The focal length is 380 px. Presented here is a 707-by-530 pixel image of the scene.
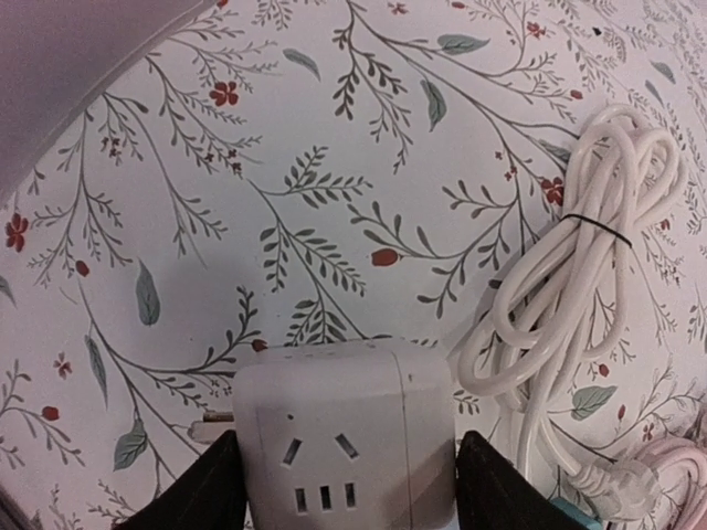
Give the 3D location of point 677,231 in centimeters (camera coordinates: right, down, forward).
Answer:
(20.6, -1.8, 17.5)

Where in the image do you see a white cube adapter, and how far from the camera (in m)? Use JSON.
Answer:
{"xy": [344, 425], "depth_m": 0.081}

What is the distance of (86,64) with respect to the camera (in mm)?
145

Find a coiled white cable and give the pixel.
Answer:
[574,275]

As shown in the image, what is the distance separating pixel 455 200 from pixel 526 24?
0.132 m

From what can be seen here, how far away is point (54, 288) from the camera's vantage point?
0.436 ft

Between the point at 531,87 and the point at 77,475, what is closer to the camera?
the point at 77,475

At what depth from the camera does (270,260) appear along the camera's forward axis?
0.146 meters

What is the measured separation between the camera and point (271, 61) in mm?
157

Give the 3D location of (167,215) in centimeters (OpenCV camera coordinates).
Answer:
(-7.6, -1.8, 14.3)

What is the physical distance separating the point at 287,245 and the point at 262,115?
5.9 centimetres

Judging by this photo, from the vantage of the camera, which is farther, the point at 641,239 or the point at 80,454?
the point at 641,239

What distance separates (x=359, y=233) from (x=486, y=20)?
0.486 ft

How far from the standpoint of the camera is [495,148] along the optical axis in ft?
0.538

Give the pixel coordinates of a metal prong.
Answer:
(220, 417)

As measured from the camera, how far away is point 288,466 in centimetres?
7.8

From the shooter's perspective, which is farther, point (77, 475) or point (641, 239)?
point (641, 239)

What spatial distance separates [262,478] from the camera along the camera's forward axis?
78mm

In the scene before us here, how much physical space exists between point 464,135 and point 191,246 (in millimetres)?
130

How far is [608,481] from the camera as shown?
12.7 cm
